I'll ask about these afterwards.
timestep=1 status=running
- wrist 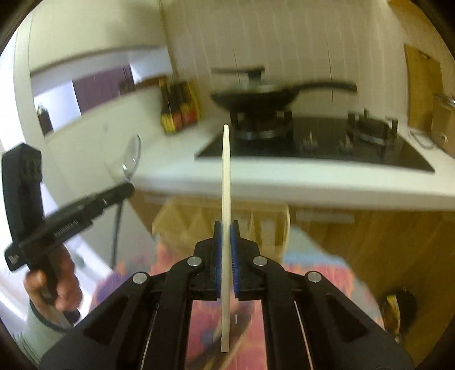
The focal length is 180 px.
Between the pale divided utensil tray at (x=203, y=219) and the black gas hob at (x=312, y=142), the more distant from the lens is the black gas hob.
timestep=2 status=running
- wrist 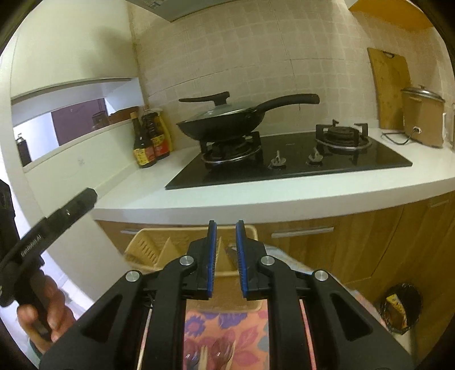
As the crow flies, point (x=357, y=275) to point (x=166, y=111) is 45.4 in.
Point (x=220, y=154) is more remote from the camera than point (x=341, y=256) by 8.3 in.
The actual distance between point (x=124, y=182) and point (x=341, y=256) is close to 32.8 in.
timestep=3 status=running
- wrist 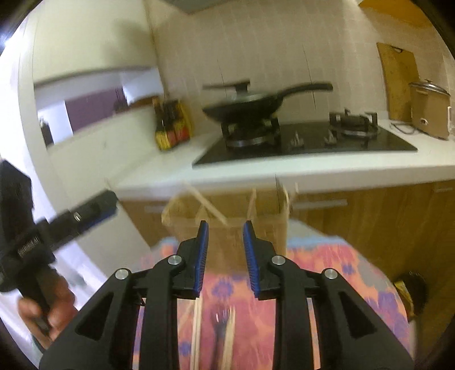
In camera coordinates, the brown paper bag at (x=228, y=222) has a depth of 8.6 in.
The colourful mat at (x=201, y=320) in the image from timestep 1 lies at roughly 9.2 in from the camera.
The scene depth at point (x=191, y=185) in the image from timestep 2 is 17.9 in.
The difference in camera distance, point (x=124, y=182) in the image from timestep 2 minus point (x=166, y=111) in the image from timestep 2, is -8.4 in.
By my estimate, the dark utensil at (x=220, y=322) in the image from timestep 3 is 8.6 in from the camera.
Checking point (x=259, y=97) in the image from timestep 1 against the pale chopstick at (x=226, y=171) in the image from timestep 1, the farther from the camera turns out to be point (x=259, y=97) in the image from timestep 1.
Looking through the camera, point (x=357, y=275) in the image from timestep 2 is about 15.5 in away.
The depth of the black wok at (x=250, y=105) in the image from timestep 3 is 19.0 in.
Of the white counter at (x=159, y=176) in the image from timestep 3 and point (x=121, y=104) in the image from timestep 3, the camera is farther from point (x=121, y=104) in the image from timestep 3.
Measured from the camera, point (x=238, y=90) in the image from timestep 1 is 16.5 in away.
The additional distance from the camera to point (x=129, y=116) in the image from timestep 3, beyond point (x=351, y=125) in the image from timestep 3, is 7.0 in.
